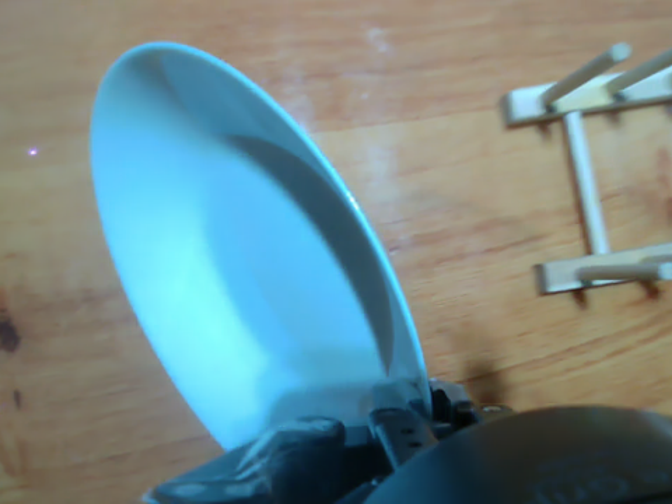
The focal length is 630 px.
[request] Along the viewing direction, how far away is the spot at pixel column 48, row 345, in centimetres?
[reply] It's 40cm away.
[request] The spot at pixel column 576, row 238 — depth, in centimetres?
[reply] Around 43cm.
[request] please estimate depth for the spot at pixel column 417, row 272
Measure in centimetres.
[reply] 42cm from the camera.
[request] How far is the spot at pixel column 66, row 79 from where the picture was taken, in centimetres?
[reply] It's 41cm away.
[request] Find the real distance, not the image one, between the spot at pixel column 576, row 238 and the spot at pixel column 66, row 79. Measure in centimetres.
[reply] Around 35cm, point to point.
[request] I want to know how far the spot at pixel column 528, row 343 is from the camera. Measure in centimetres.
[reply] Roughly 42cm.
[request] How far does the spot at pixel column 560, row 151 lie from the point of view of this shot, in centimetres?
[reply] Maybe 43cm.
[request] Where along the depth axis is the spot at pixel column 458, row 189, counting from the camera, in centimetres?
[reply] Its depth is about 42cm.
